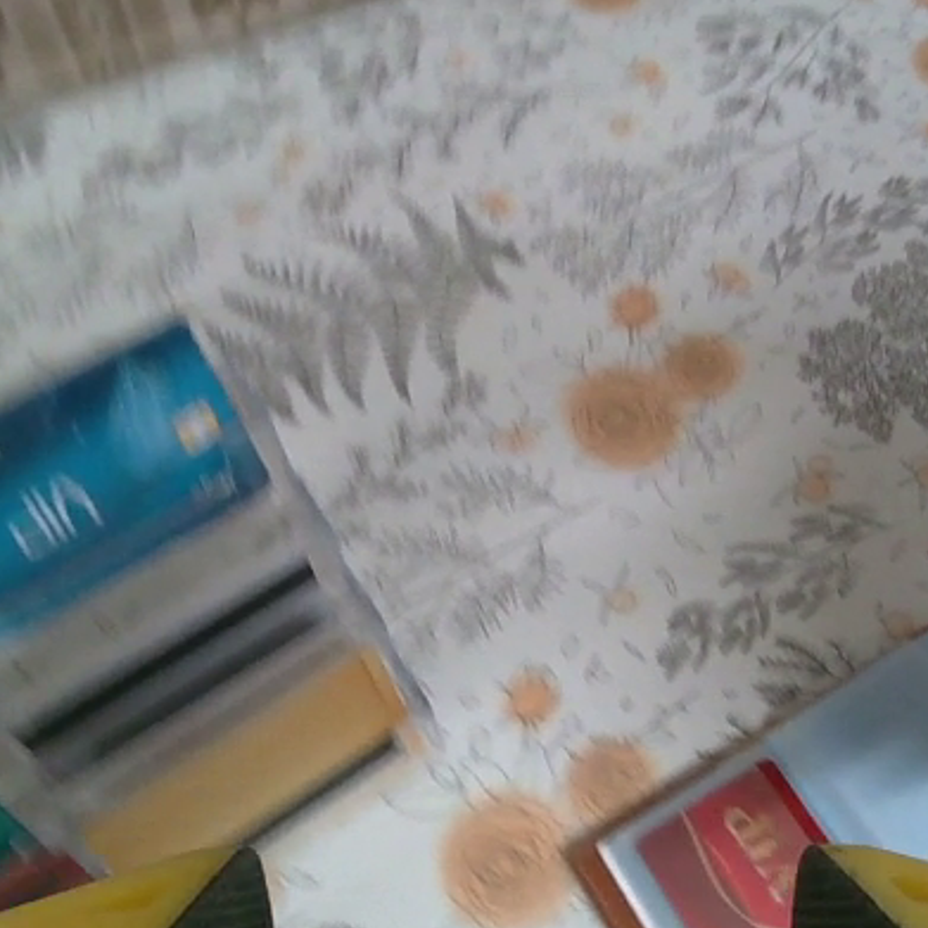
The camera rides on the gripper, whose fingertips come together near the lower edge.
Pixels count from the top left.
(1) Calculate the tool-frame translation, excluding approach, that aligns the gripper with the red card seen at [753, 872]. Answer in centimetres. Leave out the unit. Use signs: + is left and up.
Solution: -7.1, -13.8
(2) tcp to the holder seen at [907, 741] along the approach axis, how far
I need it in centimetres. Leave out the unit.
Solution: 17.1
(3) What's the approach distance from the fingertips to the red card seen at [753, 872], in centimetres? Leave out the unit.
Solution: 14.1
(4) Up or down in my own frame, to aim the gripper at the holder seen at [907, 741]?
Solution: down
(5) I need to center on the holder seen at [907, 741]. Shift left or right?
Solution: right
